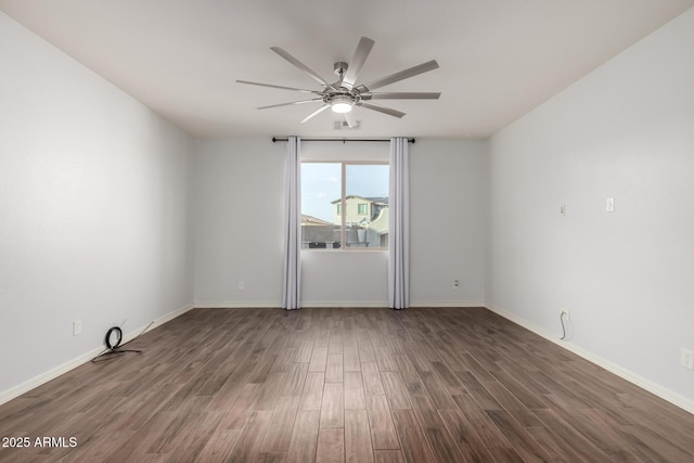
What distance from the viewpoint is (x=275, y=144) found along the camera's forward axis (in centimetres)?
502

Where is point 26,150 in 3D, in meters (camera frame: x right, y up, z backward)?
(-2.28, 0.58, -2.31)

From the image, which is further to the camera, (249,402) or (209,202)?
(209,202)

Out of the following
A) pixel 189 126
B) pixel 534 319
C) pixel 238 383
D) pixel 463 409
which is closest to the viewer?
pixel 463 409

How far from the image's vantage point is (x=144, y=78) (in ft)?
10.0

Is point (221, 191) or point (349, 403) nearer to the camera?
point (349, 403)

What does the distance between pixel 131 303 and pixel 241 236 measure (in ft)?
5.82

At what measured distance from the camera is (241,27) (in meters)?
2.29

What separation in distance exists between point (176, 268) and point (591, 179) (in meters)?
4.96

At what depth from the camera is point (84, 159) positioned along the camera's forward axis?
9.30 feet

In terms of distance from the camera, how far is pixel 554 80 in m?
3.08

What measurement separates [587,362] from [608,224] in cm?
122

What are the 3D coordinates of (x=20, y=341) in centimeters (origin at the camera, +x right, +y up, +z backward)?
(-226, -76, -225)

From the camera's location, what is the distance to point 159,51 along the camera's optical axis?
102 inches

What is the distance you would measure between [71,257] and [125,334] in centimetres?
109

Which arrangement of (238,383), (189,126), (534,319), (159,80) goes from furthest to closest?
(189,126) > (534,319) > (159,80) > (238,383)

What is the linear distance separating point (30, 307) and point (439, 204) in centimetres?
473

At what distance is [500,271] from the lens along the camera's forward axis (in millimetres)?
4605

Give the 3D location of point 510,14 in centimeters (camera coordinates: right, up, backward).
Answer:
(107, 143, -214)

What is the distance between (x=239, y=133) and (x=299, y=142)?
89 centimetres

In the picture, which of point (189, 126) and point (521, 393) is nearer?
point (521, 393)

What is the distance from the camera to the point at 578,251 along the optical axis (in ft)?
10.2

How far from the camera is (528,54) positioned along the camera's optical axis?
2623mm
